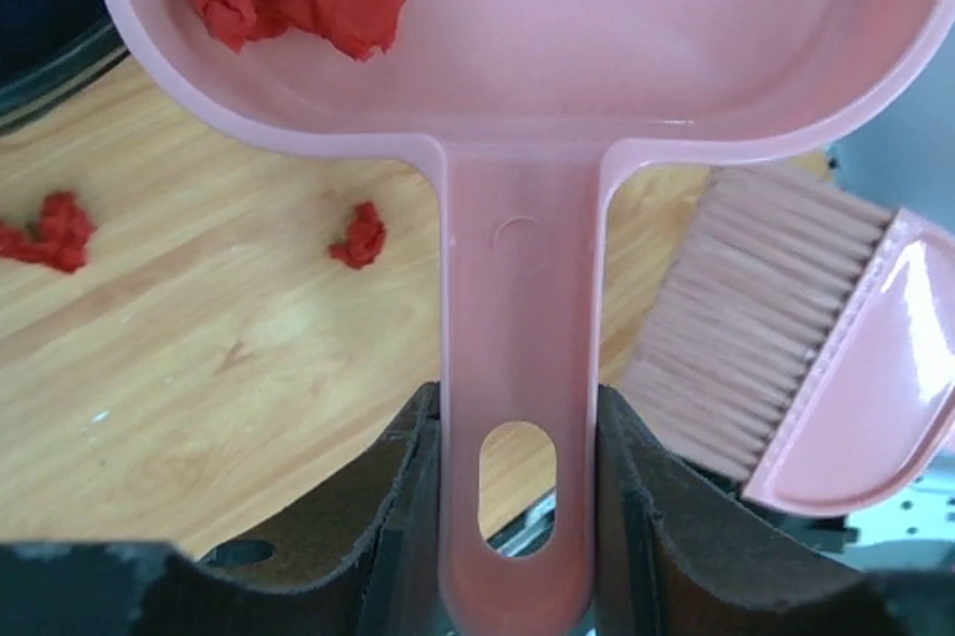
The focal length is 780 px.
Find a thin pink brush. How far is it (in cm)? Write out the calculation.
Location: (818, 334)
Edges: (839, 514), (951, 235)
Apparent size = sqrt((951 - 839)^2 + (514 - 235)^2) = 301 px
Physical size ≈ 10.8 cm
Distance = focal length * physical size / apparent size = 780 * 10.8 / 301 = 28.0 cm
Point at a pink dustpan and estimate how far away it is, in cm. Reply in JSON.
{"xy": [663, 13], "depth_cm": 14.3}
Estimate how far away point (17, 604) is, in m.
0.03
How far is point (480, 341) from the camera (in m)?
0.12
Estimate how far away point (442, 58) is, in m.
0.14
